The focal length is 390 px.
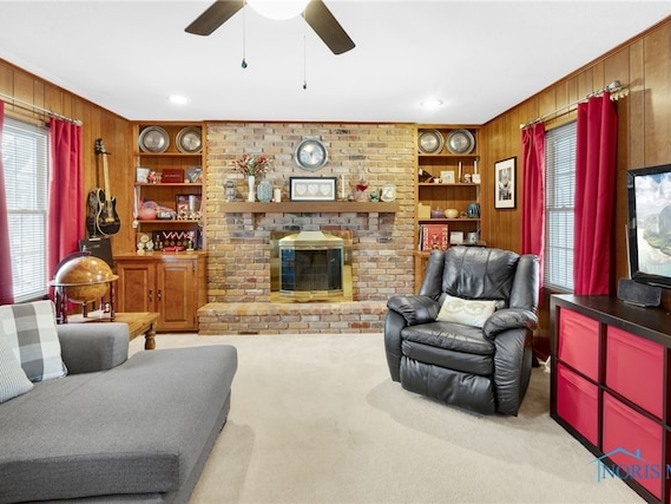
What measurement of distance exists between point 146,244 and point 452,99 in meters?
3.82

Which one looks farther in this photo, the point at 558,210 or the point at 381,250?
the point at 381,250

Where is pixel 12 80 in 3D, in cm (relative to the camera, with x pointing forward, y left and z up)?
(302, 247, 131)

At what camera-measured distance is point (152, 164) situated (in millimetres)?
4816

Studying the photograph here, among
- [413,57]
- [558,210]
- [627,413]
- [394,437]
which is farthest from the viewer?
[558,210]

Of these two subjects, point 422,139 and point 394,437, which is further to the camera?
point 422,139

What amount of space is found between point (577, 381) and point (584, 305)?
17.4 inches

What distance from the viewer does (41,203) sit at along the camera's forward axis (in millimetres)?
3346

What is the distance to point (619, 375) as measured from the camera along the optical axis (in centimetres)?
188

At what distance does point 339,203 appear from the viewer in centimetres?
455

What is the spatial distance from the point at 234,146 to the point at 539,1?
349 centimetres

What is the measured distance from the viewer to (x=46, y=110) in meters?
3.32

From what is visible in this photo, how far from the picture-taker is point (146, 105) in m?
4.02

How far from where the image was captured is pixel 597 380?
201 centimetres

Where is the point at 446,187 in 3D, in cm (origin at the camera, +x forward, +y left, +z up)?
(495, -144, 84)

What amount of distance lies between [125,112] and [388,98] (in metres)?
2.88

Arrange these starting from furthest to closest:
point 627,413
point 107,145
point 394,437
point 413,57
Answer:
point 107,145 → point 413,57 → point 394,437 → point 627,413

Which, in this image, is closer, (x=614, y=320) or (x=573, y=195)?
(x=614, y=320)

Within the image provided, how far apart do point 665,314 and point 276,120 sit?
407 centimetres

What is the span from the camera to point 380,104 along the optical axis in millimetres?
3958

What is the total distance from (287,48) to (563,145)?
2.47m

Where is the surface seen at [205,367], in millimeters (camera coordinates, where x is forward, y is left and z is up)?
(2036, 677, -605)

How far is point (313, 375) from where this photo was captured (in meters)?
3.16
